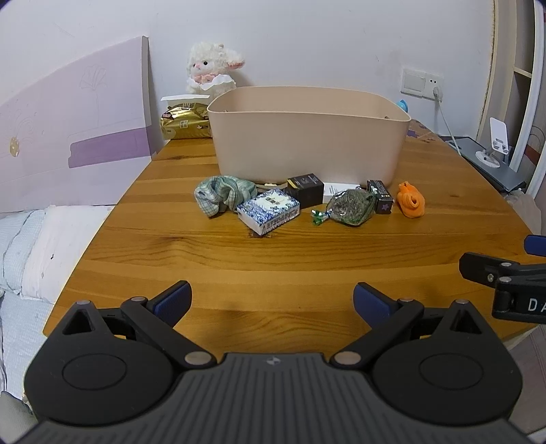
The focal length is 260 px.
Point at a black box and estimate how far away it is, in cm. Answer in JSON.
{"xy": [306, 188], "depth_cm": 32.4}
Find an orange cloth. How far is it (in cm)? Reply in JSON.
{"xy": [410, 201], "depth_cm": 30.9}
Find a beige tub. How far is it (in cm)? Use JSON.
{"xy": [273, 134], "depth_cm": 31.9}
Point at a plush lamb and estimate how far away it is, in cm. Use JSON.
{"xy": [211, 62], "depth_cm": 54.9}
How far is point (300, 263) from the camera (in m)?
0.270
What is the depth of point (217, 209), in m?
0.322
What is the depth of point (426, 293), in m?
0.228
